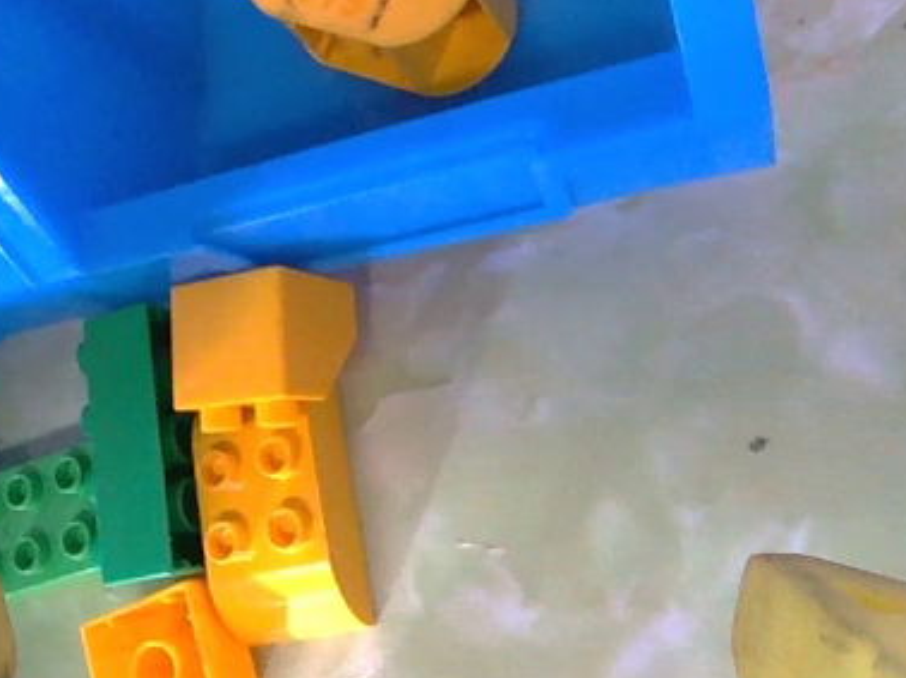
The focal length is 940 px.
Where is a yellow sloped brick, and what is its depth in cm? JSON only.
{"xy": [264, 341], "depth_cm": 20.2}
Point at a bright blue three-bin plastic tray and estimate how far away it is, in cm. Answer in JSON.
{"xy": [372, 192], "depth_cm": 18.3}
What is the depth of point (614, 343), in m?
0.207
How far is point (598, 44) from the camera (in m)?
0.223
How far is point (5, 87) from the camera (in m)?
0.190
